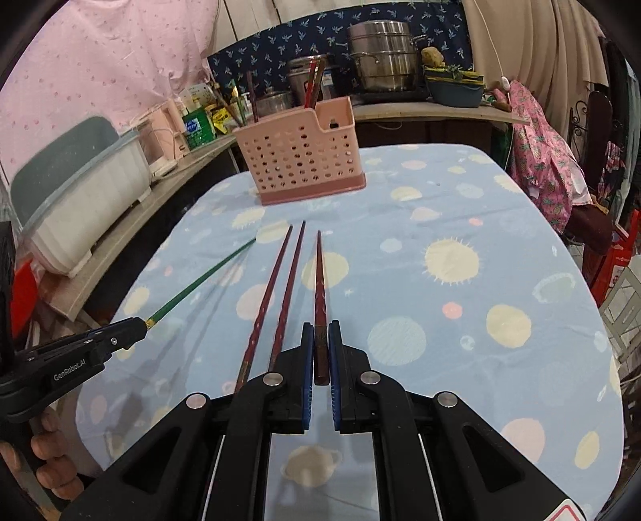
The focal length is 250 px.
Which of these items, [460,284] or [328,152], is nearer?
[460,284]

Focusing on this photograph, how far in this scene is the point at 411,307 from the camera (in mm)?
212

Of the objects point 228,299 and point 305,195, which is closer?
point 228,299

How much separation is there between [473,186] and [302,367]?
381 millimetres

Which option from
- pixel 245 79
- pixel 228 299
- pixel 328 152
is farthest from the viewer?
pixel 245 79

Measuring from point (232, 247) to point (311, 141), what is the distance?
194 mm

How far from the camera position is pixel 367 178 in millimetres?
402

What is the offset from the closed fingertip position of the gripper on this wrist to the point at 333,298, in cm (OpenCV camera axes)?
(1.0, -0.8, 11.2)

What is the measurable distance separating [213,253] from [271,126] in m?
0.209

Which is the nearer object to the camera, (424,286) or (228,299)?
(424,286)

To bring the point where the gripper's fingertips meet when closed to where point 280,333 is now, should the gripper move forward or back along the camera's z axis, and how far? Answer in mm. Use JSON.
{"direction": "forward", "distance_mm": 96}

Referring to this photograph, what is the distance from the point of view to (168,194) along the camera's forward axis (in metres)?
0.497

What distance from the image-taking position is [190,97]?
3.082ft

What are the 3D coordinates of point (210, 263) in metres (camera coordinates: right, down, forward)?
(-0.163, -0.009, 0.336)

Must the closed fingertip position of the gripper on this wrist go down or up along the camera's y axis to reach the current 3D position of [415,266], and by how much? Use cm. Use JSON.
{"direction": "up", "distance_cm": 3.9}

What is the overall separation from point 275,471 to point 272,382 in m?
0.135

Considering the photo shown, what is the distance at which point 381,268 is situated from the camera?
25.3cm

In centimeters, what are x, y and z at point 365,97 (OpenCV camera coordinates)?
(17.3, -68.0, 79.9)

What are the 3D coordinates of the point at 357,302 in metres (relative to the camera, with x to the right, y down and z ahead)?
(0.034, 0.031, 0.231)

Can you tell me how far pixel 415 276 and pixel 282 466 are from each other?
0.208 m

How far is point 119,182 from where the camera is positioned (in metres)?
0.416

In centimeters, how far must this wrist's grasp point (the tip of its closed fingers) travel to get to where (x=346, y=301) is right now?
10.8

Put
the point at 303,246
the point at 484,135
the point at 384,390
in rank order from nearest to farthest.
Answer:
the point at 384,390, the point at 303,246, the point at 484,135

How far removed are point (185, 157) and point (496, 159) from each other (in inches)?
48.44

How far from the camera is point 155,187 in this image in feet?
1.884

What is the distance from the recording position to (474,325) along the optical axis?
181 mm

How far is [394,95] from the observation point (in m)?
0.761
